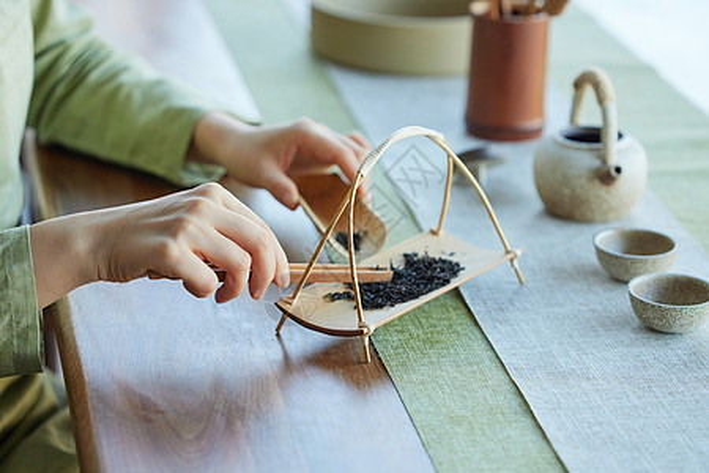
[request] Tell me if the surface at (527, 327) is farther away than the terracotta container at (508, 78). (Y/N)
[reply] N.
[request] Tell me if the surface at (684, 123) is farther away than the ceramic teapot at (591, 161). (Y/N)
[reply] Y.
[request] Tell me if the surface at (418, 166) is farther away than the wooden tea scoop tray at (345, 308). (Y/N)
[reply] Y.
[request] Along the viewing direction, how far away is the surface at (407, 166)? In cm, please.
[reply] 127.3
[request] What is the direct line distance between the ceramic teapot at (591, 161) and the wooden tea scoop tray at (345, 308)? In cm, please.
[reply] 28.9
